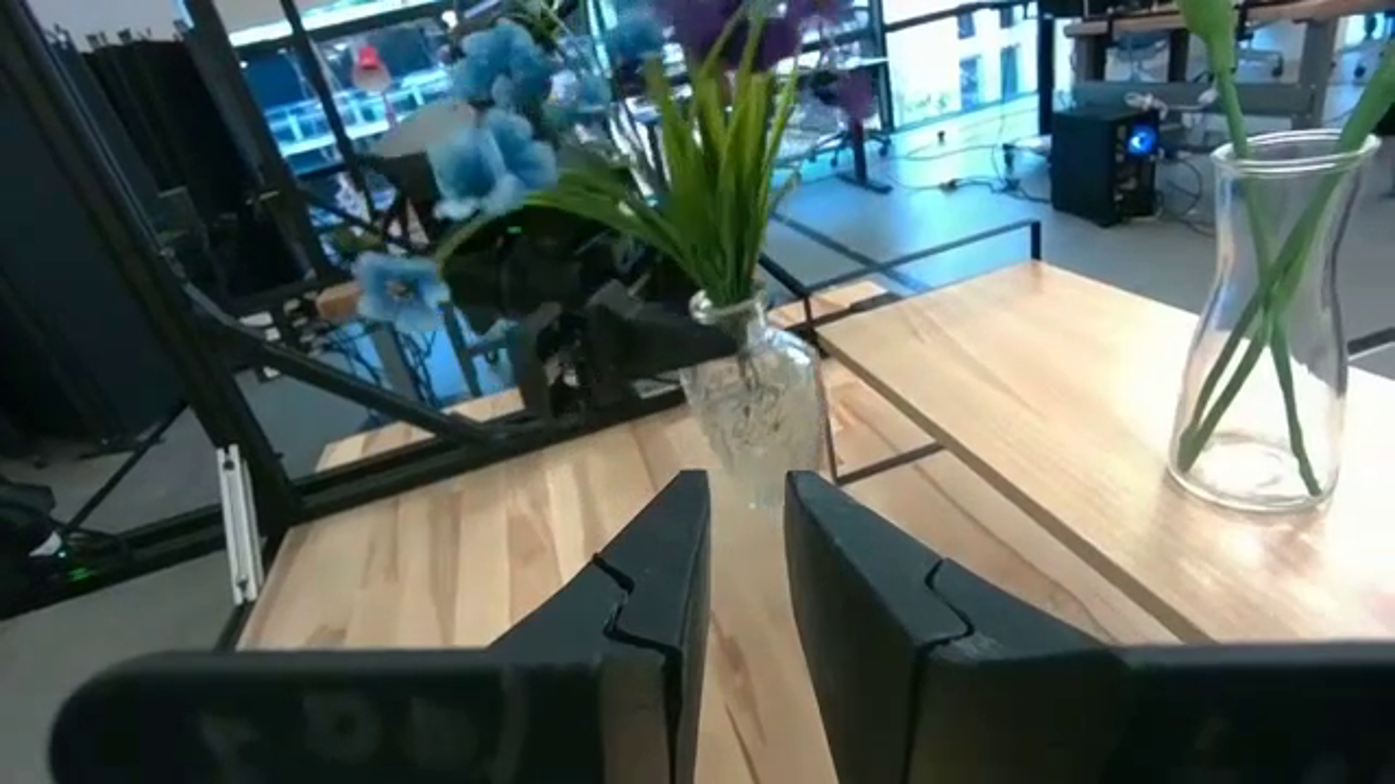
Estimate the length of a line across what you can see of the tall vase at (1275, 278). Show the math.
True size: about 14.7 cm
Edges: (1249, 510), (1292, 134)
Apparent size = sqrt((1292 - 1249)^2 + (510 - 134)^2) = 378 px
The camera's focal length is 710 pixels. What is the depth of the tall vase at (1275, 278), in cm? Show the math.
Distance from the camera = focal length * true size / apparent size = 710 * 14.7 / 378 = 27.6 cm
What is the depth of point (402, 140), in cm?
38.2
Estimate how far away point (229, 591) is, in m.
0.66
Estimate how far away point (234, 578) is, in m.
0.64
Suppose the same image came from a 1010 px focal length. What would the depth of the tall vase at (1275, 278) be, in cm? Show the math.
Distance from the camera = focal length * true size / apparent size = 1010 * 14.7 / 378 = 39.3 cm
